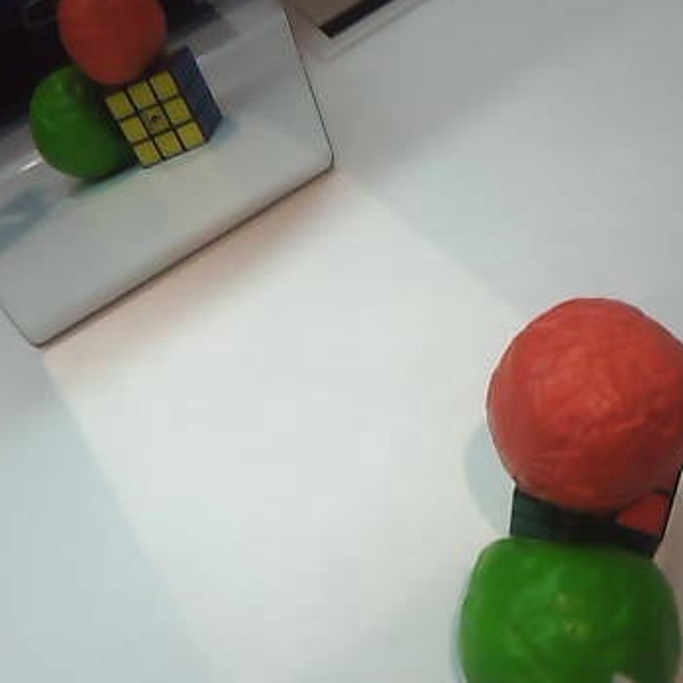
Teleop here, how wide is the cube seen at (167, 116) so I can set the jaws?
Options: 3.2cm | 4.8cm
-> 4.8cm
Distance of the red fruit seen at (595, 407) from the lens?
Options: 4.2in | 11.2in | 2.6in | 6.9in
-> 11.2in
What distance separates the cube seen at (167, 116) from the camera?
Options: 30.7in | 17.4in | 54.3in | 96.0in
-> 17.4in
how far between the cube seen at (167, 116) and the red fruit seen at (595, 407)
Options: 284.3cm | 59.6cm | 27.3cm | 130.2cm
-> 27.3cm
